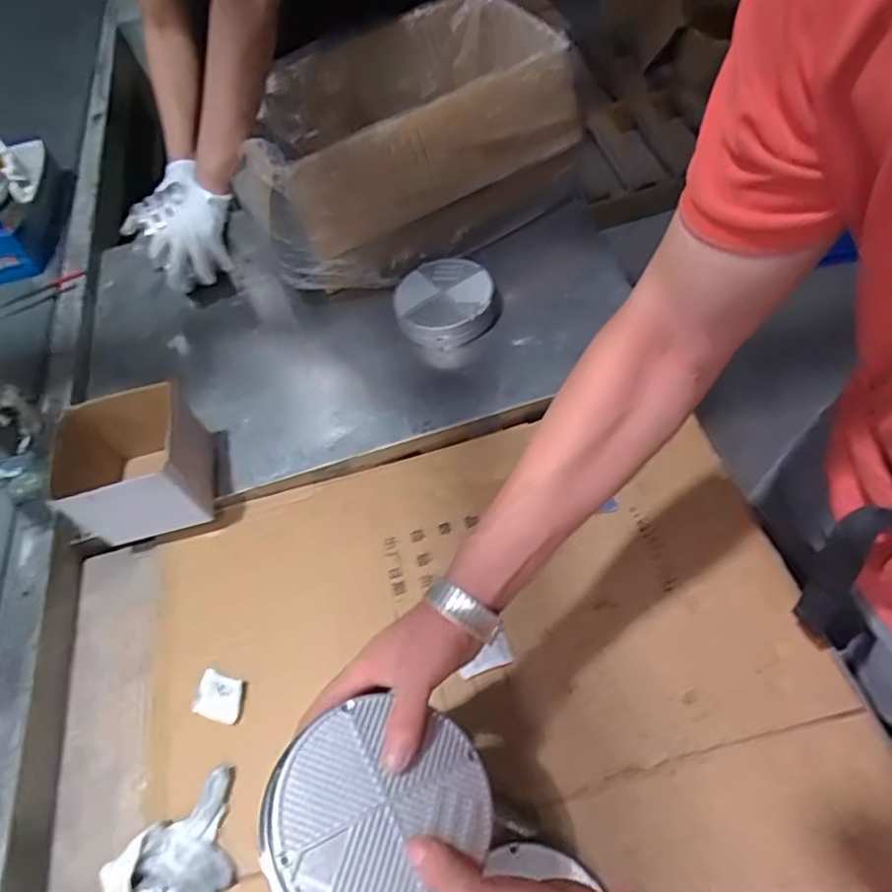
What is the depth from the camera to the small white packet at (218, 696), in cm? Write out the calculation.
Edges: (226, 675), (212, 721)
Actual size parallel to the image plane ≈ 5.1 cm
Size in pixels = √((226 - 212)² + (721 - 675)²) = 48 px
Focal length ≈ 620 px
Depth = focal length · actual size / size in pixels = 620 · 5.1 / 48 = 65.9 cm
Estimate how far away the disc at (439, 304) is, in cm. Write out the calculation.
Edges: (393, 304), (494, 304)
Actual size parallel to the image plane ≈ 14.6 cm
Size in pixels = 494 - 393 = 101 px
Depth = focal length · actual size / size in pixels = 620 · 14.6 / 101 = 89.6 cm
